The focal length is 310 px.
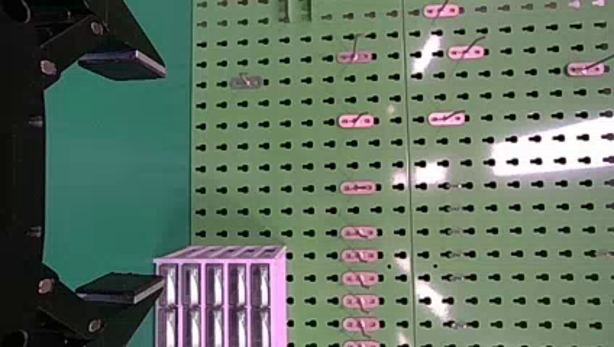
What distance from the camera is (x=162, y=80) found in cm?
60.1

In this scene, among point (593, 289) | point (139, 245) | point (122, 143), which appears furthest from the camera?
point (593, 289)

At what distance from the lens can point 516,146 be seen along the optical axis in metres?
0.676

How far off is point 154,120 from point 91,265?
0.881 ft

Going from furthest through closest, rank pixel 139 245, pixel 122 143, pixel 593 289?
pixel 593 289 > pixel 139 245 > pixel 122 143

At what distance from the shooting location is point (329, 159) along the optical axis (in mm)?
702

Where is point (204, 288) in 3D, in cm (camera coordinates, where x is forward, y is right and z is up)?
(54.9, -17.8, -19.9)

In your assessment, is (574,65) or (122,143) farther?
(574,65)

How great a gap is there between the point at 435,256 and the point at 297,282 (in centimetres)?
30.6

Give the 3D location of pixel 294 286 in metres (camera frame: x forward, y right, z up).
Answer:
(0.692, -0.025, -0.247)

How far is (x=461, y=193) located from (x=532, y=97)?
262 millimetres

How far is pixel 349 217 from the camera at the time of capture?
692 millimetres

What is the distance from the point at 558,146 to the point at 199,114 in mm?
801

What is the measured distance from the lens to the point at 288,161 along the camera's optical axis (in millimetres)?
708

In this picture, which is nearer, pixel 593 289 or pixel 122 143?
pixel 122 143

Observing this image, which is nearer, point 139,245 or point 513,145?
point 139,245

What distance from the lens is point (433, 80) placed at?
696 mm

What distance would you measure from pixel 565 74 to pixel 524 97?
3.97 inches

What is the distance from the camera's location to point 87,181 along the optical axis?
16.18 inches

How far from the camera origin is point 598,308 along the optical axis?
648mm

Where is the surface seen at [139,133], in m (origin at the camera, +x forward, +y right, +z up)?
(0.526, -0.281, 0.071)

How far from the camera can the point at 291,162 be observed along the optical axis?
707 mm

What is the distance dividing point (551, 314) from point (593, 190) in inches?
11.00
